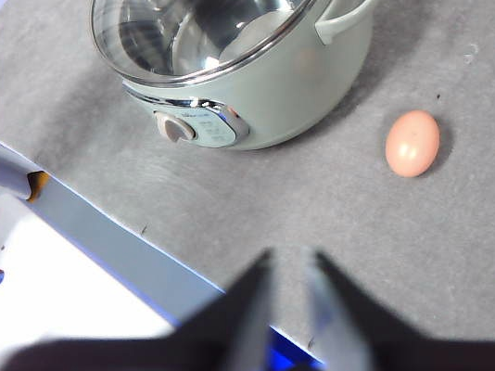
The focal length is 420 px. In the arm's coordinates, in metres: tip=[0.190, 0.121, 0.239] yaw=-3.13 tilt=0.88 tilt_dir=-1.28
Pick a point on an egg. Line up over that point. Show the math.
Egg: pixel (412, 144)
Going straight down, the gripper lands at: (380, 334)
Offset right in the picture ≈ 0.044 m
Offset up in the picture ≈ 0.143 m
Picture right, in the arm's axes = (cos(yaw), sin(yaw)) = (cos(-3.13), sin(-3.13)) = (-1.000, -0.012)
Picture up, in the arm's axes = (-sin(yaw), cos(yaw)) = (0.012, -1.000)
Move = offset right * picture right + offset up * picture up = 0.044 * (-1.000, -0.012) + 0.143 * (0.012, -1.000) = (-0.042, -0.144) m
Target = tip + move = (0.190, 0.121) + (-0.042, -0.144) = (0.148, -0.023) m
Length of the move = sqrt((-0.042)^2 + (-0.144)^2) = 0.150 m
Lined up to begin with (within 0.02 m)? 0.150 >= 0.02, so no
